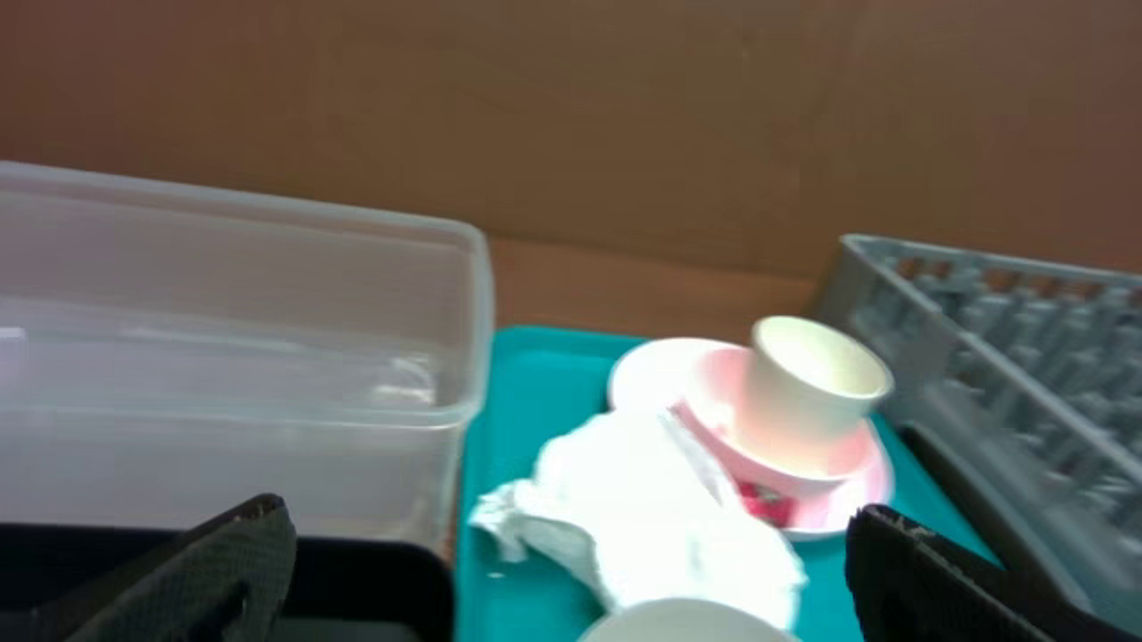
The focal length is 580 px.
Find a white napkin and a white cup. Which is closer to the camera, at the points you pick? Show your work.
White napkin: pixel (628, 510), depth ≈ 27.7 cm
White cup: pixel (818, 380), depth ≈ 31.5 cm
Compare the depths: 27.7 < 31.5
Closer to the camera: white napkin
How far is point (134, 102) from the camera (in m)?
0.53
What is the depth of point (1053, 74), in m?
0.59
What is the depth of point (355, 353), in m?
0.39
